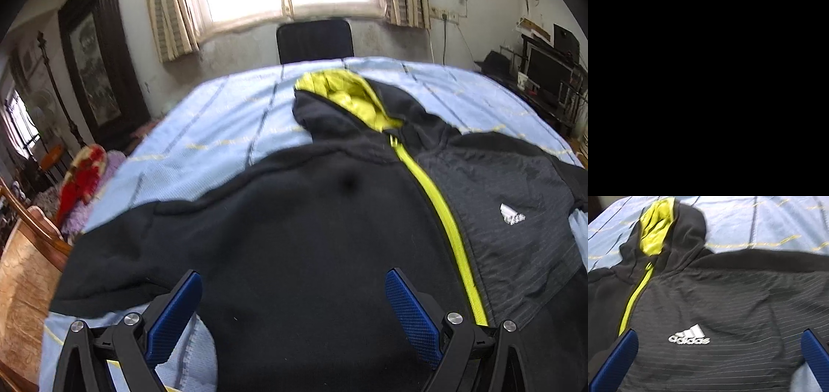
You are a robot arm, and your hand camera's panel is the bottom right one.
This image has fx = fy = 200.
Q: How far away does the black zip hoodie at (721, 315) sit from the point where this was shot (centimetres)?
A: 22.0 cm
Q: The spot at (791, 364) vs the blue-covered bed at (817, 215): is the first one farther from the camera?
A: no
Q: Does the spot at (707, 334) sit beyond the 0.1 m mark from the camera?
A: yes
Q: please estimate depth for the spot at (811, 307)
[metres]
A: 0.188 m
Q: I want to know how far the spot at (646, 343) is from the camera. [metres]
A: 0.208 m
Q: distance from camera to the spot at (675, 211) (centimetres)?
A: 37.4 cm
